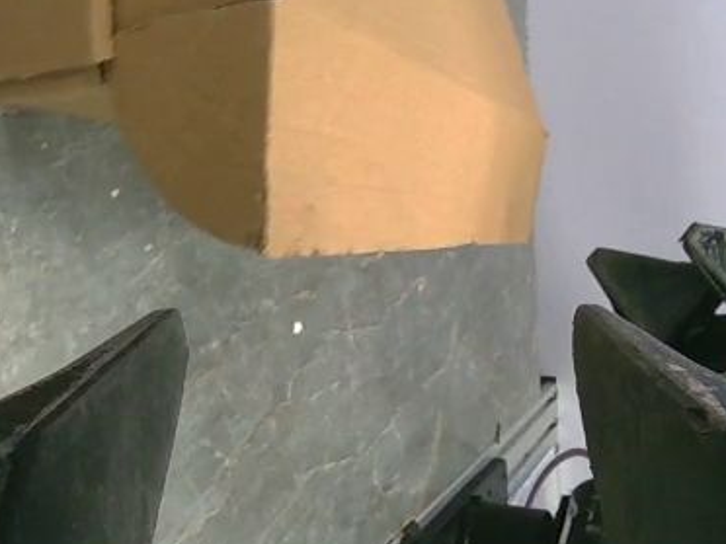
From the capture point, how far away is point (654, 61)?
75.6 centimetres

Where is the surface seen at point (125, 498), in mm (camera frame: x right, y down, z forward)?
(-36, 34, 117)

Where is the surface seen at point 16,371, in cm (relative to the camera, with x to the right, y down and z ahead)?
(-10.8, 3.1, 24.1)

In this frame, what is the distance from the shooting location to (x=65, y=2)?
7.42 inches

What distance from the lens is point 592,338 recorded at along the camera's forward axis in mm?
135

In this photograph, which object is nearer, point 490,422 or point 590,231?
point 490,422

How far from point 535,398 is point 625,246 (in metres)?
0.18

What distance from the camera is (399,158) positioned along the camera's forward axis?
233mm

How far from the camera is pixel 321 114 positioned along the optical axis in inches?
7.43

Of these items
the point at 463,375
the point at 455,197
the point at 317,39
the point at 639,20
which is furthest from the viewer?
the point at 639,20

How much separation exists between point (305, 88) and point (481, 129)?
0.13m

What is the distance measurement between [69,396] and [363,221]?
124mm

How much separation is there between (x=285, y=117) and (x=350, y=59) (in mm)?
36

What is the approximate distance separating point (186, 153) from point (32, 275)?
96 mm

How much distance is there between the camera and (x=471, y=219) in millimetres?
304

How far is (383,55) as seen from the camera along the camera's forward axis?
21.8 cm

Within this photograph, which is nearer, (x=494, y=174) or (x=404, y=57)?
(x=404, y=57)

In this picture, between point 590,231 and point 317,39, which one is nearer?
point 317,39

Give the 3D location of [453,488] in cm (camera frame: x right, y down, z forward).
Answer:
(6.8, 16.2, 58.0)

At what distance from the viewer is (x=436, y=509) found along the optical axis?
55.1cm

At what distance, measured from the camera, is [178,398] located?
0.482ft

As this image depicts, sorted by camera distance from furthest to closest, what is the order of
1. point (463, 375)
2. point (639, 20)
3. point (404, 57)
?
point (639, 20)
point (463, 375)
point (404, 57)

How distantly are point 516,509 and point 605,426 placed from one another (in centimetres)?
46.9
